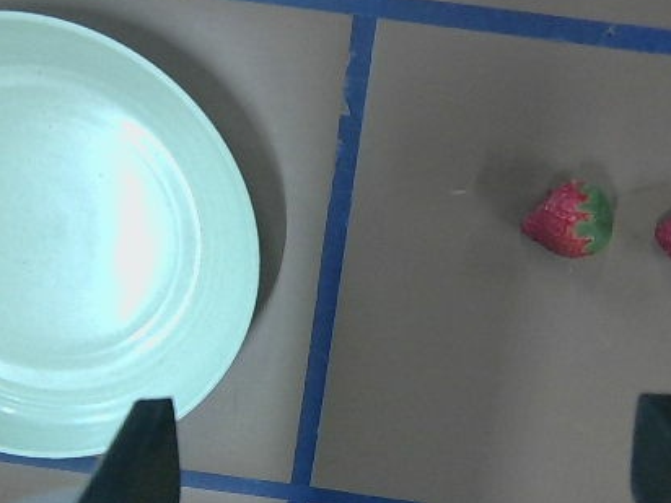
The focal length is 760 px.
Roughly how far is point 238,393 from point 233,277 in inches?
2.68

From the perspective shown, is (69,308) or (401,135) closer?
(401,135)

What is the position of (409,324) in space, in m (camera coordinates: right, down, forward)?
(0.034, 0.034, 0.353)

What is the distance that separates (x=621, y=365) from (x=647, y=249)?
5.7 centimetres

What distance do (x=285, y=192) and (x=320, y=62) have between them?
0.192ft

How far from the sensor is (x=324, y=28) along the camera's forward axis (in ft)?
1.021

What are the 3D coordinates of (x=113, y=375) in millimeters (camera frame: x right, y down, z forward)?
(-103, 57, 357)

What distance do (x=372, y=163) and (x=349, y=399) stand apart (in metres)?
0.116

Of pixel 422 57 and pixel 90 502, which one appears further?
pixel 422 57

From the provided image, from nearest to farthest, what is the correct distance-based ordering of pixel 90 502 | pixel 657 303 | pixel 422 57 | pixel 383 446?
pixel 90 502 < pixel 422 57 < pixel 657 303 < pixel 383 446

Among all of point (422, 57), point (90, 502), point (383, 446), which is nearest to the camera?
point (90, 502)

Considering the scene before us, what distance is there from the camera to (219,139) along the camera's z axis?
30.1 centimetres

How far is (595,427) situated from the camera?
365 mm

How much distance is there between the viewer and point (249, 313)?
1.080ft

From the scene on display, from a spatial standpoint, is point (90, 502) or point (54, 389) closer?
point (90, 502)

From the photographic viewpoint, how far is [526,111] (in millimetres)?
318

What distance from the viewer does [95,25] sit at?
12.44 inches

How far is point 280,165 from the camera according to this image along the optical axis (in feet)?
1.086

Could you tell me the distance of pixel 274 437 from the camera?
376 millimetres

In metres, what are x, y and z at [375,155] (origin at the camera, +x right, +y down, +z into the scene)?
(0.017, -0.042, 0.328)

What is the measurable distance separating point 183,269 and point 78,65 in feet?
0.316

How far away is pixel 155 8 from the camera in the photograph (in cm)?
31.2

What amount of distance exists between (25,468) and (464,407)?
0.223 meters
